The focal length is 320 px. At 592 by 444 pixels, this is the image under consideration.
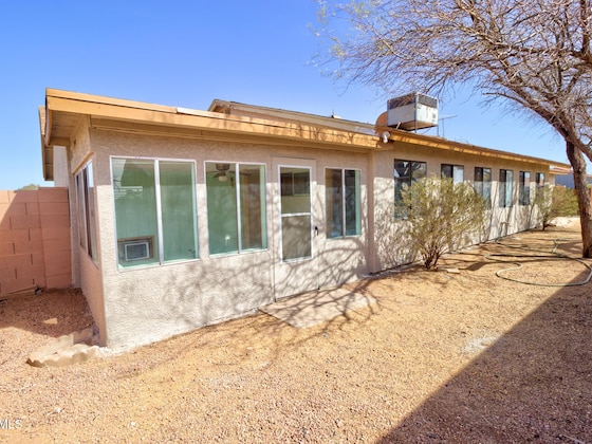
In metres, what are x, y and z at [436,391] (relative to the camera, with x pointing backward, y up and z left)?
(-2.87, -1.51, -1.24)

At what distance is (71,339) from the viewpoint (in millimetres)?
3915

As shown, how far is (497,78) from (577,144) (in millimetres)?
3296

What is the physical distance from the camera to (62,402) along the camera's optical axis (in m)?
2.74

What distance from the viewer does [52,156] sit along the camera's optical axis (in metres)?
8.90

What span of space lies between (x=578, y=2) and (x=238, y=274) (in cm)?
612

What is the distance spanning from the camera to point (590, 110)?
8.41 m

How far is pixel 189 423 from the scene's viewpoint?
249cm

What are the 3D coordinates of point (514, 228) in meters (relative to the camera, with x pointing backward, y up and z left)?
(-12.66, -0.26, -8.48)

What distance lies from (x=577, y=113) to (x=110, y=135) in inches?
416

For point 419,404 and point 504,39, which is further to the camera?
point 504,39

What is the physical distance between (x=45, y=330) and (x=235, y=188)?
3229 millimetres

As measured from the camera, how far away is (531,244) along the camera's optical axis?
1035cm

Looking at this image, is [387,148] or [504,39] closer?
[504,39]

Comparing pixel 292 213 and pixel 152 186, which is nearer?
pixel 152 186

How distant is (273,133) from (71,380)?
3.71 metres

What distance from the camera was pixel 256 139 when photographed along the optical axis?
15.5 ft

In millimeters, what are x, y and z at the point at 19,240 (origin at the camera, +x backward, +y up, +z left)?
(-5602, -331, 5000)

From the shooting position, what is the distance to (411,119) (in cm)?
884

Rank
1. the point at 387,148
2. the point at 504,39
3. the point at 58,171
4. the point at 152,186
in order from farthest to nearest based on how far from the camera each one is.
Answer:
the point at 58,171 → the point at 387,148 → the point at 504,39 → the point at 152,186

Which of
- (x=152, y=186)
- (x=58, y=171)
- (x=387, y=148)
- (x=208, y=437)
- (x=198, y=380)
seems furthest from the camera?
(x=58, y=171)

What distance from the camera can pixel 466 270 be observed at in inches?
283

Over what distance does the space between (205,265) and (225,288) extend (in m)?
0.47
